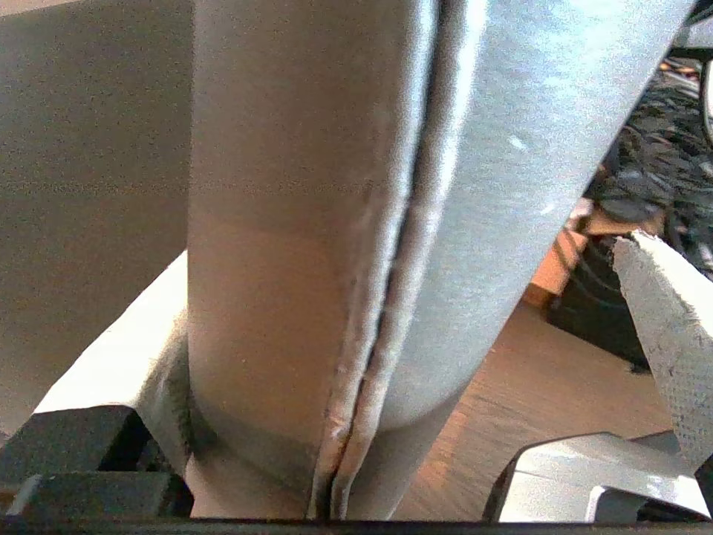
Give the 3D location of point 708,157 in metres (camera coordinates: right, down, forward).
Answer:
(0.724, -0.226, 0.940)

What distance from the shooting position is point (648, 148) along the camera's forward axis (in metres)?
1.005

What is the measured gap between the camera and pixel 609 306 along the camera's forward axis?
0.881 metres

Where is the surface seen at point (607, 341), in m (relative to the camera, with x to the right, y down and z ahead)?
(0.500, 0.147, 0.921)

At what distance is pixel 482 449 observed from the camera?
32.54 inches

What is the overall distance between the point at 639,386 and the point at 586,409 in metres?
0.144

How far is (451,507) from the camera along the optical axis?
74.9 cm

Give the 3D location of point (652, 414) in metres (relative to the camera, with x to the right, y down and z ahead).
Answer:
(0.609, 0.302, 0.943)

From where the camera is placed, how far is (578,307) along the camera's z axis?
0.915 metres

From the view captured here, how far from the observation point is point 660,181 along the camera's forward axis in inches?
37.26

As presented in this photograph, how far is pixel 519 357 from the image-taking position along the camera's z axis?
1.003 meters

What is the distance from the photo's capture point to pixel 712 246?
858 mm

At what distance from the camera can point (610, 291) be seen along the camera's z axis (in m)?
0.866
